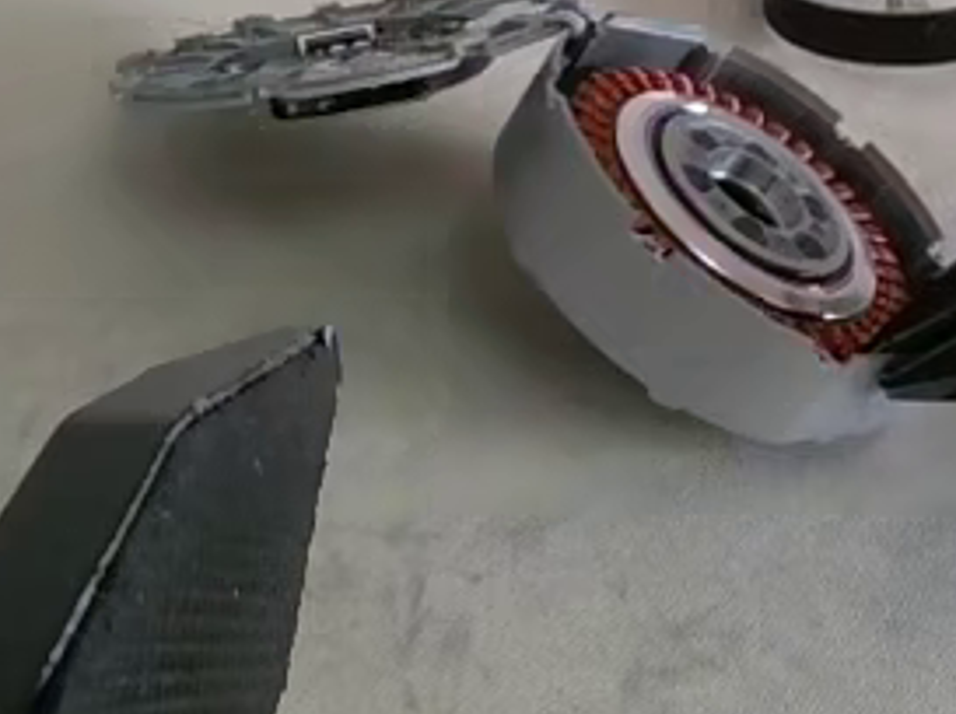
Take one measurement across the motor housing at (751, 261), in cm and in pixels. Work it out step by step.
True size ≈ 8.3 cm
Edge pixels: (537, 70), (874, 371)
Size in pixels = √((874 - 537)² + (371 - 70)²) = 452 px
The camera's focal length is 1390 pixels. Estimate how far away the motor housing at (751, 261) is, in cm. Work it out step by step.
Depth = focal length × true size / size in pixels = 1390 × 8.3 / 452 = 25.5 cm
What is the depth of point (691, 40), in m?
0.29
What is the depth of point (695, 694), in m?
0.20
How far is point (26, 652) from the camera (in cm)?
6.2
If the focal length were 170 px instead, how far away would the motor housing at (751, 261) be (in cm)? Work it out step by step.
Depth = focal length × true size / size in pixels = 170 × 8.3 / 452 = 3.1 cm
